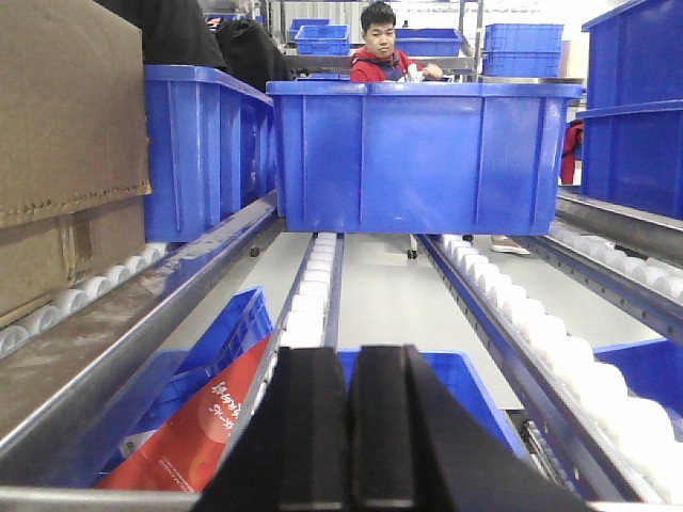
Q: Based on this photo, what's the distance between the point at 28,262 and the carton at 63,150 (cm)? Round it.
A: 8
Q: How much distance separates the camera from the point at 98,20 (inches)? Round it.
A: 16
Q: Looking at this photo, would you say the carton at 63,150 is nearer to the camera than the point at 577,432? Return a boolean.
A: false
